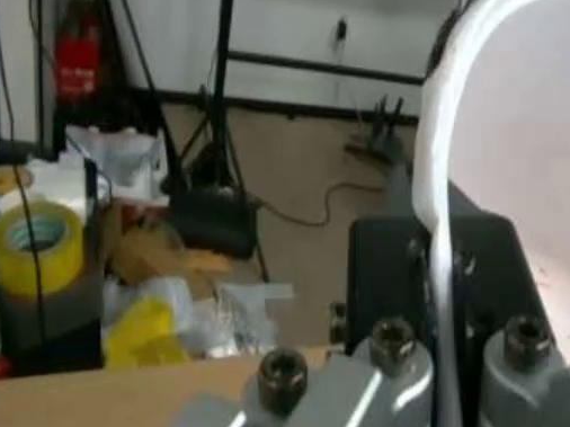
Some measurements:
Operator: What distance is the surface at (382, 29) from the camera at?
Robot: 298.0 cm
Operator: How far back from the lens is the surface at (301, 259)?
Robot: 232.6 cm
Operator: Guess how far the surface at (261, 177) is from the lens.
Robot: 267.9 cm
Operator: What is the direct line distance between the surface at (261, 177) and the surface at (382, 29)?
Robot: 95.5 cm
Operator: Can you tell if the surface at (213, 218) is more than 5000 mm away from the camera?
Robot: No
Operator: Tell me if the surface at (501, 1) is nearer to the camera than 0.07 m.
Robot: No
